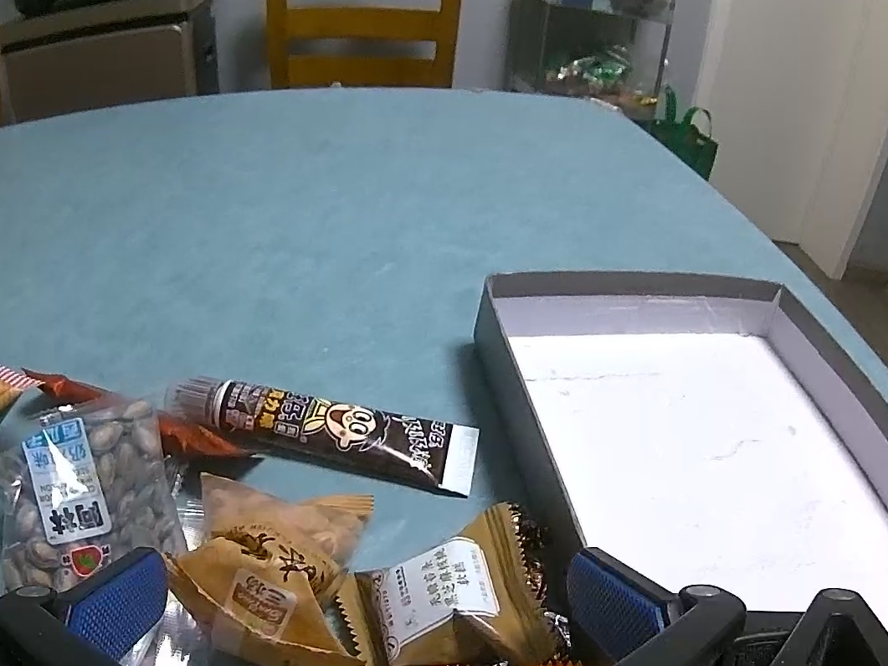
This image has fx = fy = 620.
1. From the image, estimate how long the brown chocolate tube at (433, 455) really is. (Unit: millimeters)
It comes to about 134 millimeters.
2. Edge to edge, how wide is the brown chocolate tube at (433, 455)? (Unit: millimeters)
That'd be about 24 millimeters.
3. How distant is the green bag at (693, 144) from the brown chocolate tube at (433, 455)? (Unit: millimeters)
Around 1593 millimeters.
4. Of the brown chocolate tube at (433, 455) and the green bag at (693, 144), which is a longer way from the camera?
I'd go with the green bag.
